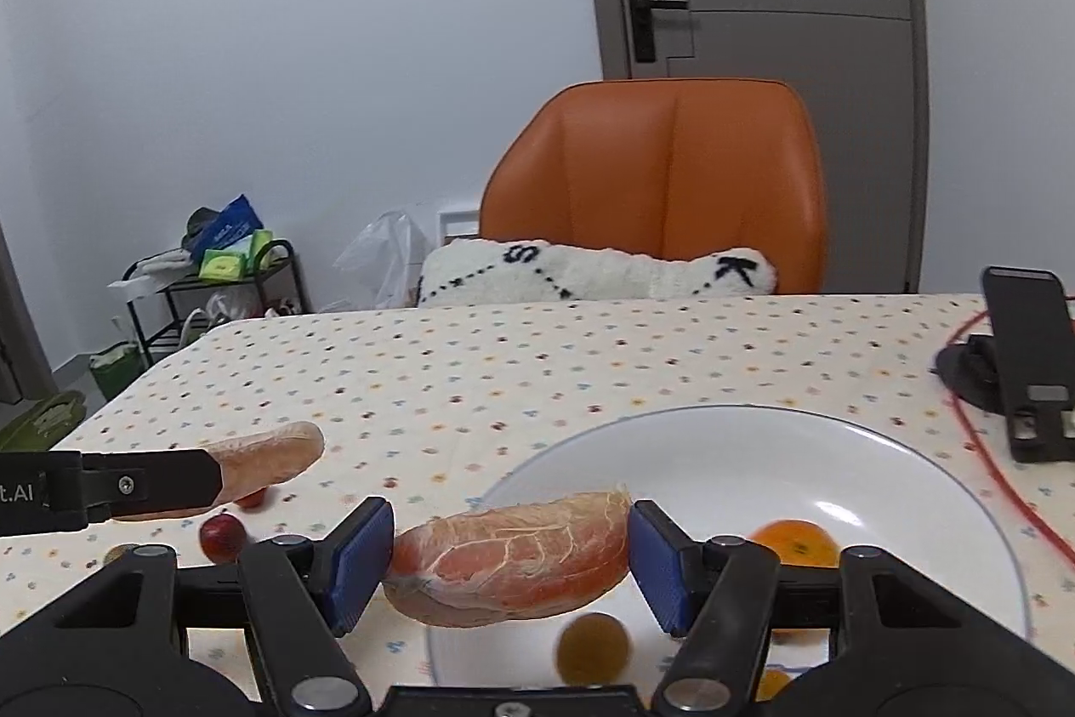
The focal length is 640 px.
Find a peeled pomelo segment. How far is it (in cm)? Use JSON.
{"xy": [508, 568], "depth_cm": 12.1}
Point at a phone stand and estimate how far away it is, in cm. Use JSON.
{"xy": [1031, 360], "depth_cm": 26.6}
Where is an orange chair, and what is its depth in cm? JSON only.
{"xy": [665, 181], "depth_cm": 78.3}
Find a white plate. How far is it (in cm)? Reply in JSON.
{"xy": [920, 479], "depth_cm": 21.3}
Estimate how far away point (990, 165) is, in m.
1.050
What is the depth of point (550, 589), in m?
0.122
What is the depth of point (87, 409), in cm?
208.4
